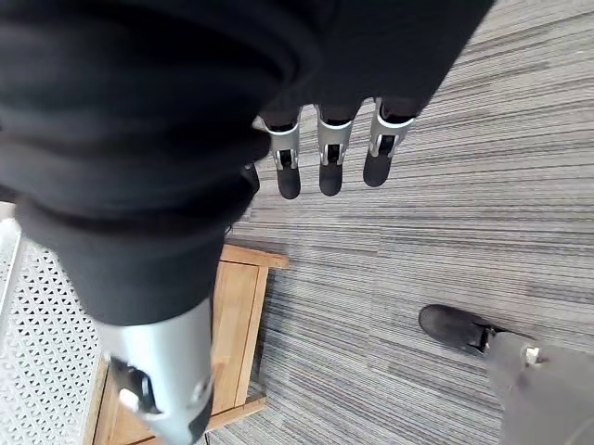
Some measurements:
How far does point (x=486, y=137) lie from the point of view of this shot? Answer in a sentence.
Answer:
Looking through the camera, point (x=486, y=137) is about 20.4 inches away.
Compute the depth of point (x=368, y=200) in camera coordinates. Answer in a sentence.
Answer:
The distance between the lens and point (x=368, y=200) is 24.4 inches.
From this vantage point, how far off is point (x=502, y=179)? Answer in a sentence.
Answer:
From where the picture was taken, point (x=502, y=179) is about 19.7 inches away.
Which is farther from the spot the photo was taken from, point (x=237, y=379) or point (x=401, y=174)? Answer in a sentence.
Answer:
Between point (x=237, y=379) and point (x=401, y=174), the greater distance from the camera belongs to point (x=237, y=379).
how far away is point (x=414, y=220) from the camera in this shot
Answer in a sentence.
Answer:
The range from the camera to point (x=414, y=220) is 22.0 inches.
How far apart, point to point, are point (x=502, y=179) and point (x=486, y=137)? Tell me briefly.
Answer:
Straight-line distance, point (x=502, y=179) to point (x=486, y=137): 3.2 inches.
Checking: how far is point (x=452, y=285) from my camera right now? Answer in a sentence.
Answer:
Point (x=452, y=285) appears at a camera distance of 20.2 inches.
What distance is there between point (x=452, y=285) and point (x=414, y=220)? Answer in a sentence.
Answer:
distance from point (x=452, y=285) to point (x=414, y=220) is roughly 5.2 inches
